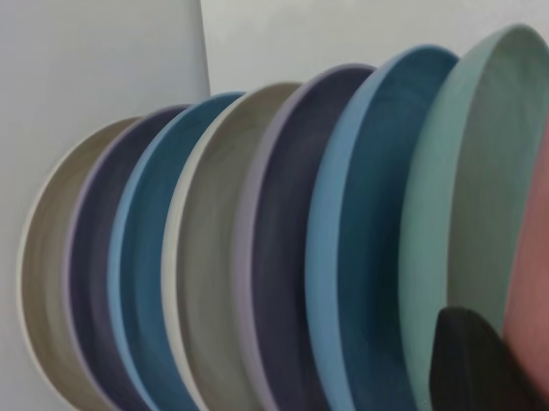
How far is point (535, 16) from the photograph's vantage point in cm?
35.9

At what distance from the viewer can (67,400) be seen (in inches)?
13.01

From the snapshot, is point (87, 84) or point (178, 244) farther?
point (87, 84)

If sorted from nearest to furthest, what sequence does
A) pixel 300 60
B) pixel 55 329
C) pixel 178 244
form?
1. pixel 178 244
2. pixel 55 329
3. pixel 300 60

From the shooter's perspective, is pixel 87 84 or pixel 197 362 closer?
pixel 197 362

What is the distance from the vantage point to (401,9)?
0.405 meters

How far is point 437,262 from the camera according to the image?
0.179m

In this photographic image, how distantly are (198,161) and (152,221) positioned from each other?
0.140 feet

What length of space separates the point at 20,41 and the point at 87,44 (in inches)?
2.01

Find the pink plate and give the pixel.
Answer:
[547, 269]

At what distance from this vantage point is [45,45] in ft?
1.239

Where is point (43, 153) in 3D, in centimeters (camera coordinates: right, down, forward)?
(-14.2, -3.2, 36.4)

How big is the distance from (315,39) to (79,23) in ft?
0.548

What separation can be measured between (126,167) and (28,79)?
9.9 centimetres

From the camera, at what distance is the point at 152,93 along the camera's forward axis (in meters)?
0.447

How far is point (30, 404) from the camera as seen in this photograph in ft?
1.088

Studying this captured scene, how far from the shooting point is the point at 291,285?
0.751 feet

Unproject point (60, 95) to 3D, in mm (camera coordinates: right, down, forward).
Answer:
(-137, -71, 380)
